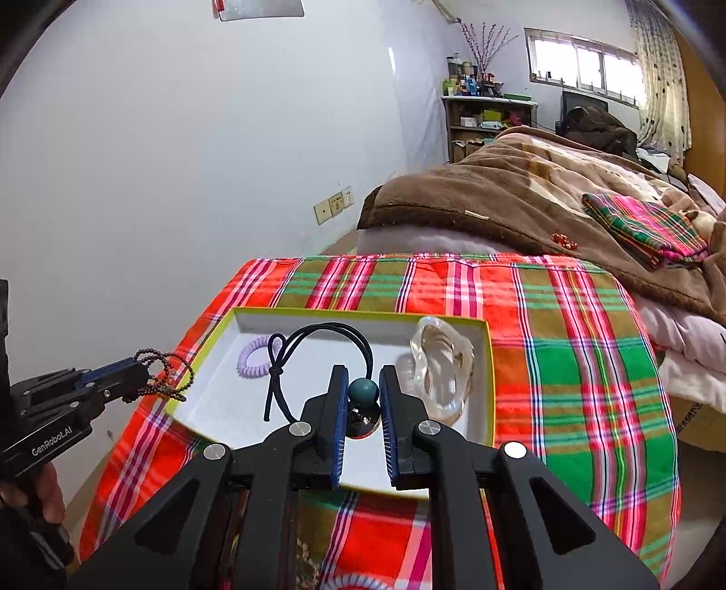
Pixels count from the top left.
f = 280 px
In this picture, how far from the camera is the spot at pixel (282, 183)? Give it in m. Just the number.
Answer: 0.969
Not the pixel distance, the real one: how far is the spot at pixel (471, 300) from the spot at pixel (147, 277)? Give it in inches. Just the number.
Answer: 34.3
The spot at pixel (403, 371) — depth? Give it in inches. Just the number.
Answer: 9.5
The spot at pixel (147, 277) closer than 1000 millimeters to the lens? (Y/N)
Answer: Y.
